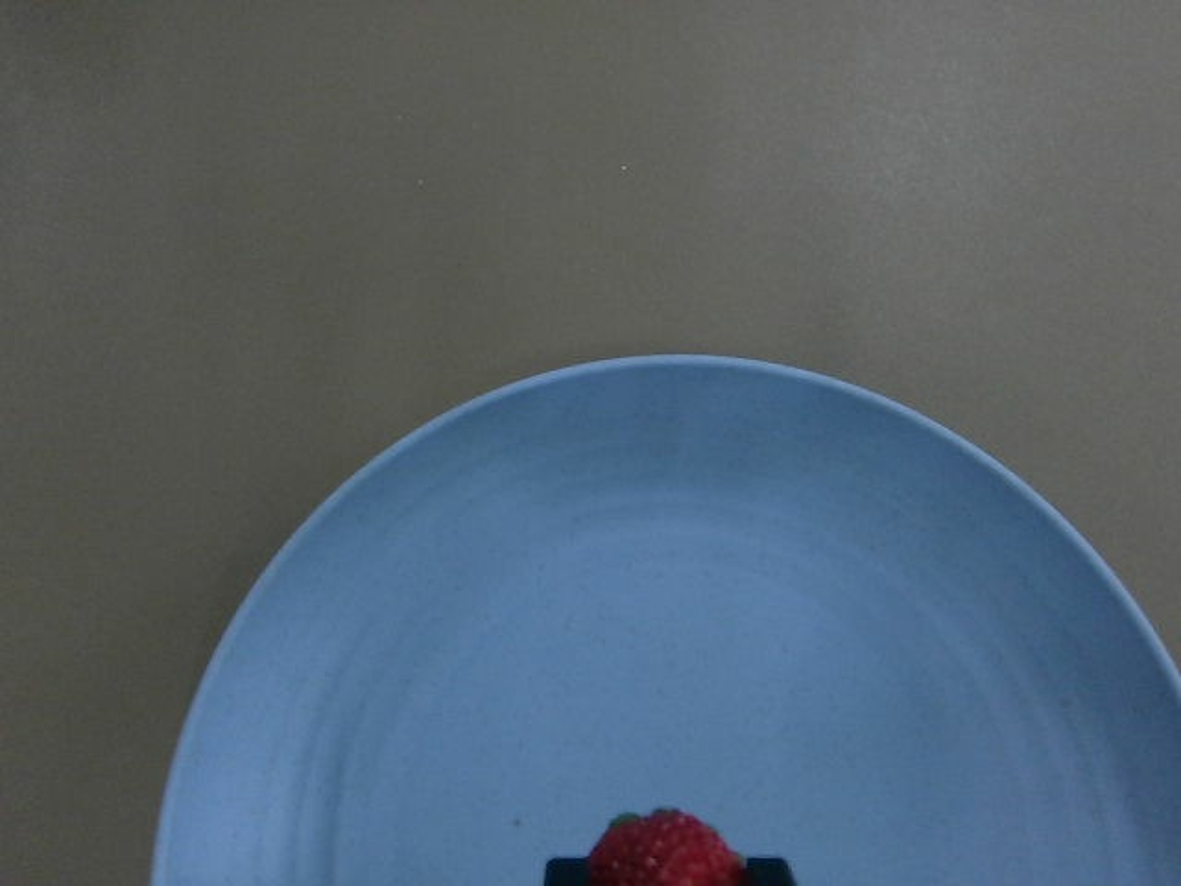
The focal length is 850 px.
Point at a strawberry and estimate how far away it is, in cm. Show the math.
Position in the image: (667, 848)
Endpoints: (595, 847), (727, 847)
Size in the image = 727 − 595 = 132 px
Actual size ≈ 2.1 cm
Depth = focal length × actual size / size in the image = 850 × 2.1 / 132 = 13.5 cm
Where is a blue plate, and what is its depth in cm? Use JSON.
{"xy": [724, 589], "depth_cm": 21.4}
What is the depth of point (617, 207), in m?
0.247
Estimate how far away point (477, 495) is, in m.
0.212
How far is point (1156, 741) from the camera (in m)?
0.181
